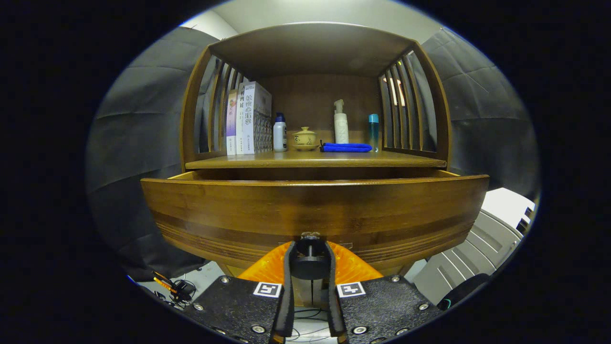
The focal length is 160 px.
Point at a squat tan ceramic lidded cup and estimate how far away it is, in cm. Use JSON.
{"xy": [305, 138], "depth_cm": 44.7}
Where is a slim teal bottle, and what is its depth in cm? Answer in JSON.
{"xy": [373, 130], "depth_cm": 45.6}
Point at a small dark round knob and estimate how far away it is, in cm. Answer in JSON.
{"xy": [309, 262], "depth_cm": 10.6}
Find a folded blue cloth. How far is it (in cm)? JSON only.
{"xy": [346, 147], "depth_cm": 40.6}
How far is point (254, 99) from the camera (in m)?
0.37
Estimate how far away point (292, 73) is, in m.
0.49
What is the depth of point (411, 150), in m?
0.35
